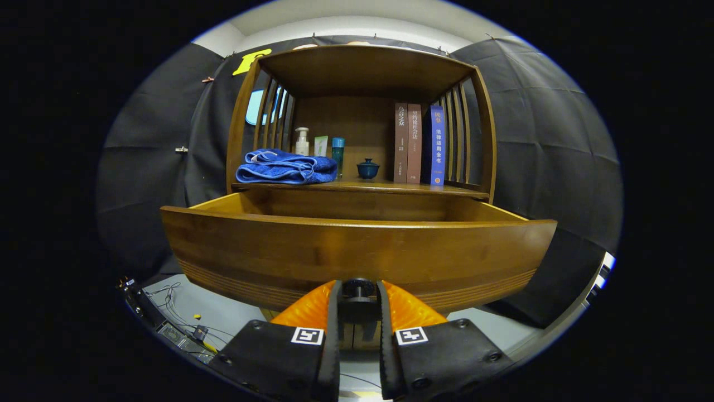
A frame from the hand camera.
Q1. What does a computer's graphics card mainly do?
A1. It mainly produces the images that are shown on the screen.

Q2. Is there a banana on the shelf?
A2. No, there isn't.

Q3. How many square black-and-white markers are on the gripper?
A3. There are two square markers on the gripper.

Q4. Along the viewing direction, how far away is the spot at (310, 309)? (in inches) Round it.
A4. about 4 inches

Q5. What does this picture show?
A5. A gripper is in front of a wooden cabinet with an open drawer, and its shelf holds a blue cloth, some toiletries, a lidded cup and books.

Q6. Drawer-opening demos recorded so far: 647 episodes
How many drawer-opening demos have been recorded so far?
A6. So far, 647 episodes have been recorded.

